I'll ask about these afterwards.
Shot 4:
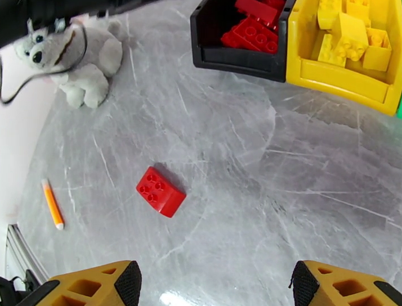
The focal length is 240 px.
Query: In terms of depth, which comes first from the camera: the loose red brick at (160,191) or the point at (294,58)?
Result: point at (294,58)
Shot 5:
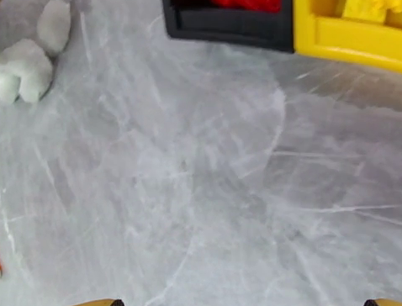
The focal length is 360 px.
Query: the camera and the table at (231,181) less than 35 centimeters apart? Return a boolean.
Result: true
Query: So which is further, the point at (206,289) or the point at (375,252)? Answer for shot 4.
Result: point at (206,289)
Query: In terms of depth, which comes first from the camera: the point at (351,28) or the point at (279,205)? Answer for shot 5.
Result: point at (351,28)
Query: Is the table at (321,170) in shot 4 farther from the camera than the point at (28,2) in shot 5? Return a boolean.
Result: false
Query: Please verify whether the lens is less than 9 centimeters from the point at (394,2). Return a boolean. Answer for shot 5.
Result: false
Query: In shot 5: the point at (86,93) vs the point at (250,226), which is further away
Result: point at (86,93)
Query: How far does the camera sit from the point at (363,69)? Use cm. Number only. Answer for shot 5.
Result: 24.0
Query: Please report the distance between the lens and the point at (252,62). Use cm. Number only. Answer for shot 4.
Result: 23.8
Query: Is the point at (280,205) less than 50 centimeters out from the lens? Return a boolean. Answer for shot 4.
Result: true
